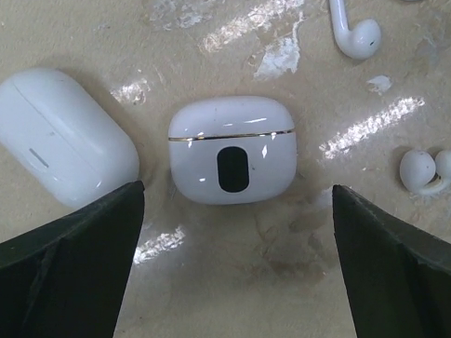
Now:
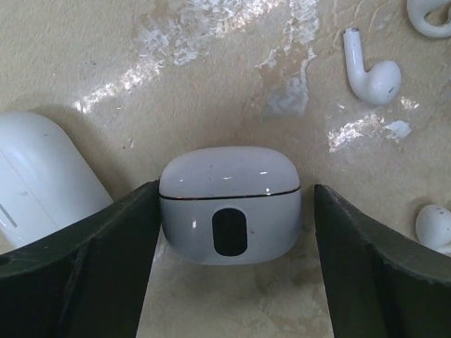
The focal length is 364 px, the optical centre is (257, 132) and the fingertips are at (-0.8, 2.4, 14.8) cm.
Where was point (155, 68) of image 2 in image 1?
[163, 30]
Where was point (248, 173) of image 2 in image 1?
[248, 118]
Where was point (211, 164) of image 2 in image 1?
[215, 108]
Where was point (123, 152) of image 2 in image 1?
[134, 107]
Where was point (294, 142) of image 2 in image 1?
[288, 96]
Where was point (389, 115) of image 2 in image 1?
[371, 71]
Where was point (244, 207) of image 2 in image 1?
[245, 145]
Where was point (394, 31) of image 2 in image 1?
out of view
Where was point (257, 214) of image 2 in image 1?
[257, 152]
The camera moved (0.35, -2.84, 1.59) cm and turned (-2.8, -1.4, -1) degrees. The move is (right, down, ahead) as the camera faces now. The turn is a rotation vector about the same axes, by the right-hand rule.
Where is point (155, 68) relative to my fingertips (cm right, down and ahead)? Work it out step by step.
In image 1: (163, 30)
Lens distortion: small
Corrected for the turn = (163, 30) rotated by (2.8, 1.4, 1) degrees = (173, 10)
Parallax in y = 10 - 68 = -58 px
Pixels from centre = 10 - 132 = -122 px
Depth = (focal length × move down - pixels from centre × move ahead) / parallax = (364 × (-2.84) - (-122) × 1.59) / (-58) = (-1033.76 - (-193.98)) / (-58) = -839.78 / (-58) = 14.5 cm
Right of the camera = (x - centre x) × depth / focal length = (155 - 257) × 14.5 / 364 = -4.1 cm
Down from the camera = (y - centre y) × depth / focal length = (68 - 132) × 14.5 / 364 = -2.5 cm
Offset = (right, down, depth) - fingertips = (-4.1, -2.5, 14.5) - (-0.8, 2.4, 14.8) = (-3.3, -4.9, -0.3) cm
Is that point where the fingertips would close? no
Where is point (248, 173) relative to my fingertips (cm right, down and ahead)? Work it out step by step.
In image 1: (248, 118)
Lens distortion: small
Corrected for the turn = (248, 118) rotated by (2.8, 1.4, 1) degrees = (257, 100)
Parallax in y = 100 - 173 = -73 px
Pixels from centre = 100 - 132 = -32 px
Depth = (focal length × move down - pixels from centre × move ahead) / parallax = (364 × (-2.84) - (-32) × 1.59) / (-73) = (-1033.76 - (-50.88)) / (-73) = -982.88 / (-73) = 13.5 cm
Right of the camera = (x - centre x) × depth / focal length = (248 - 257) × 13.5 / 364 = -0.3 cm
Down from the camera = (y - centre y) × depth / focal length = (173 - 132) × 13.5 / 364 = 1.5 cm
Offset = (right, down, depth) - fingertips = (-0.3, 1.5, 13.5) - (-0.8, 2.4, 14.8) = (0.5, -0.9, -1.3) cm
Is that point where the fingertips would close? maybe
